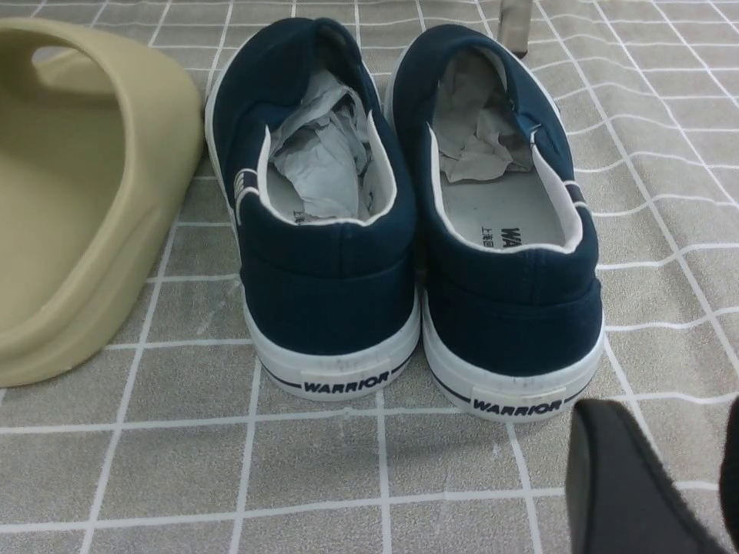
How far is the surface at (76,455) from me, looking through this camera? Round it. Reply in plain English. 10 inches, roughly.
Depth to the surface at (138,25), please. Round it. Reply in plain English. Roughly 21 inches from the viewpoint.
Give me the depth of the navy slip-on shoes at (331,284). Round it. Reply in plain English. Approximately 9 inches.
Where along the depth axis is the surface at (132,305), counting from the camera? Round it. Reply in plain English. 12 inches, roughly.
At what distance from the camera does the surface at (643,171) appear? Round it. Reply in plain English. The depth is 15 inches.
